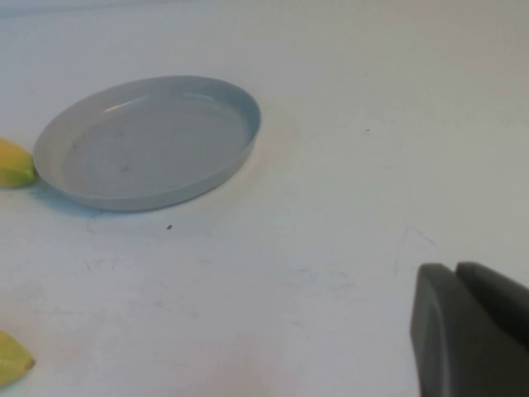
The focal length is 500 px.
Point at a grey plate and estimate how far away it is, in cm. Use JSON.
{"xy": [149, 141], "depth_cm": 43.7}
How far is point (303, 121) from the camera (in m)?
0.44
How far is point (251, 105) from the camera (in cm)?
44.6
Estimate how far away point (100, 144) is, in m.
0.44
